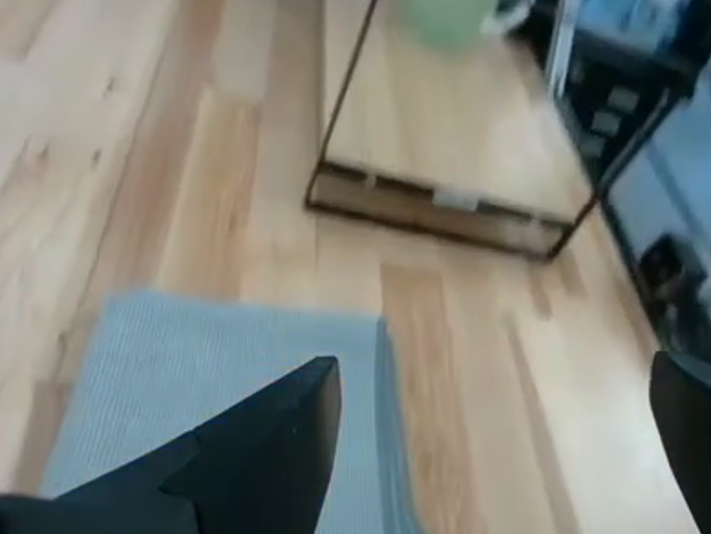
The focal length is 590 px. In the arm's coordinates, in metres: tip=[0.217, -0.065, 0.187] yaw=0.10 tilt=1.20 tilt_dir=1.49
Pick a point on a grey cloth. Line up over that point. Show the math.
Grey cloth: pixel (187, 353)
Spot straight below the gripper: below the picture
Gap right in the picture ≈ -0.065 m
Gap up in the picture ≈ 0.111 m
Picture right, in the arm's axes = (cos(yaw), sin(yaw)) = (cos(0.10), sin(0.10)) = (0.995, 0.100)
Picture up, in the arm's axes = (-sin(yaw), cos(yaw)) = (-0.100, 0.995)
Move = gap right · picture right + gap up · picture up = -0.065 · (0.995, 0.100) + 0.111 · (-0.100, 0.995) = (-0.076, 0.104) m
Target = tip + move = (0.217, -0.065) + (-0.076, 0.104) = (0.141, 0.039) m
Distance to move = √((-0.076)² + 0.104²) = 0.129 m
Lined up to begin with (within 0.02 m)? 0.129 ≥ 0.02, so no
